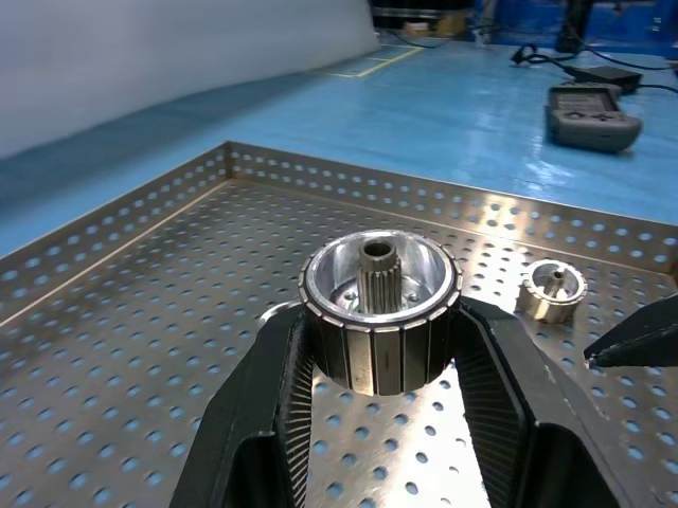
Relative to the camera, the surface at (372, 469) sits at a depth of 19 centimetres.
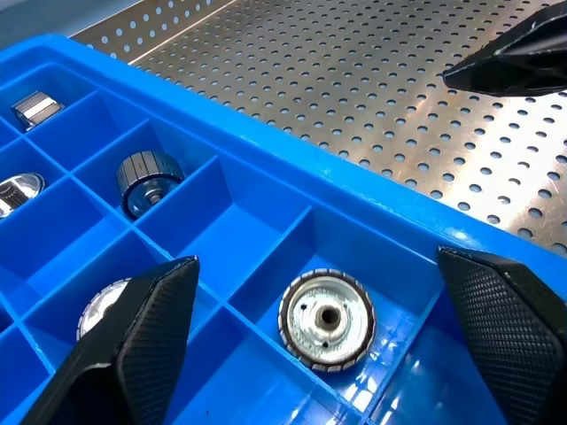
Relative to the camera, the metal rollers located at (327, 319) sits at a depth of 14 centimetres.
